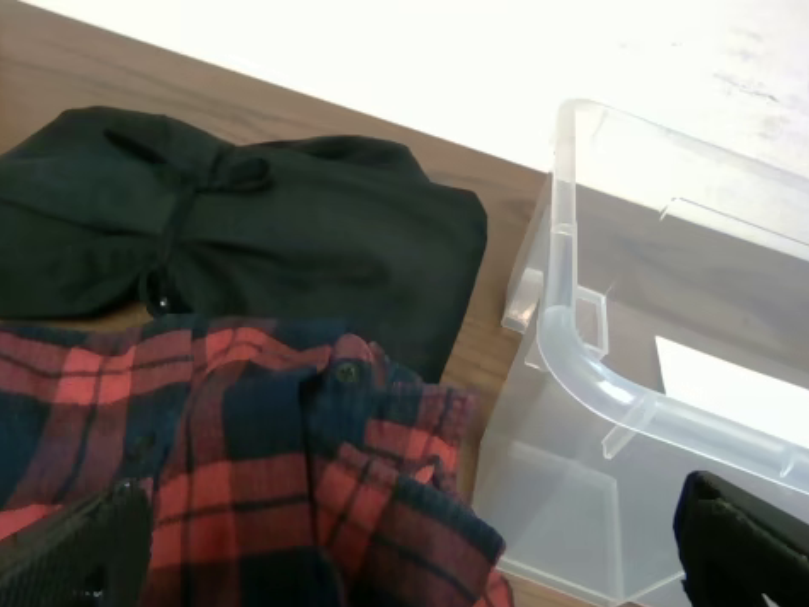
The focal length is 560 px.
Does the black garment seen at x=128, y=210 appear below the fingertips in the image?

No.

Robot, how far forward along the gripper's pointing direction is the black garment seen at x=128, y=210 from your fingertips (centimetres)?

22.0 centimetres.

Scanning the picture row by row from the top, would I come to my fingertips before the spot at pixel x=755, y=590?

Yes.

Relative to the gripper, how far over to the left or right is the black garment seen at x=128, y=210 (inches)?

Left 5.8 inches.

